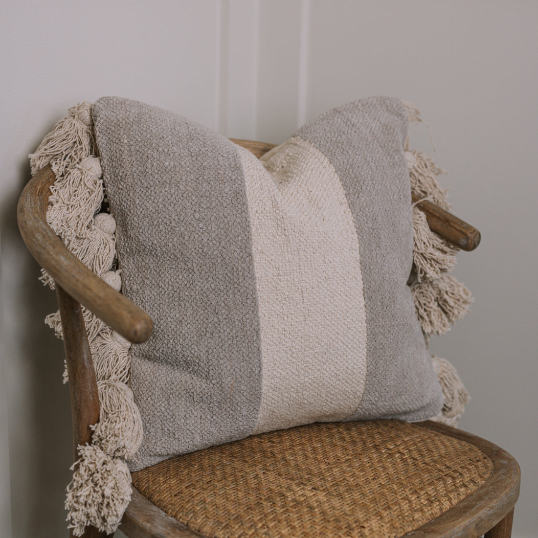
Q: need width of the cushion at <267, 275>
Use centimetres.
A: 47.8 centimetres
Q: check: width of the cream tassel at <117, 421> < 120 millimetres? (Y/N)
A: Y
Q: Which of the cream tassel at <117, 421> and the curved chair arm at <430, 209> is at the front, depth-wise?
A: The cream tassel
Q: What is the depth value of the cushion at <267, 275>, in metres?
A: 1.026 metres
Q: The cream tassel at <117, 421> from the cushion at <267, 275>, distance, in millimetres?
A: 256 millimetres
